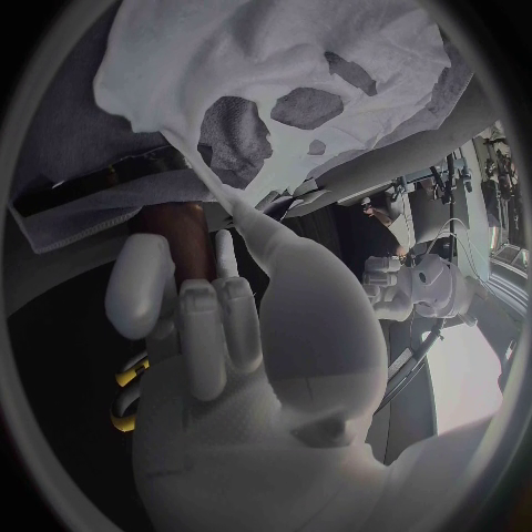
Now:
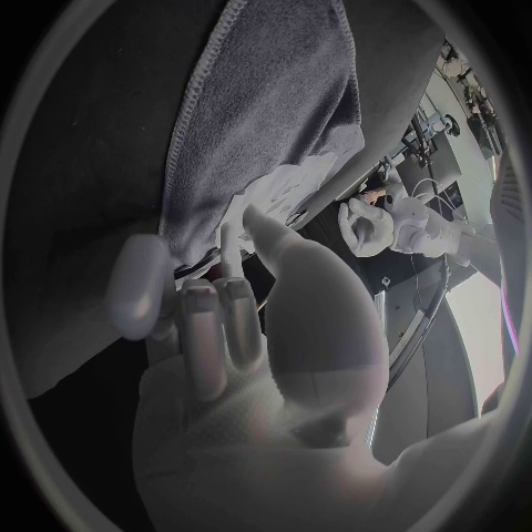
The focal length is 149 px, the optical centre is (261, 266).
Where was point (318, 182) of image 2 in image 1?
[377, 132]
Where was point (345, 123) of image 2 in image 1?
moved
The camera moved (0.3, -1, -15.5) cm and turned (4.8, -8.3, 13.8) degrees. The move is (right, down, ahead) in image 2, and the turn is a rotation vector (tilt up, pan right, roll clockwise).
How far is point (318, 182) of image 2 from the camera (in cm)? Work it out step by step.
Same point in image 1: (377, 132)
Lens distortion: too large to triangulate
Depth by eye: about 25.8 cm
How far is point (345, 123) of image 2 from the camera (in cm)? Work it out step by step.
Same point in image 1: it moved, so can't triangulate
Depth by eye: about 9.9 cm
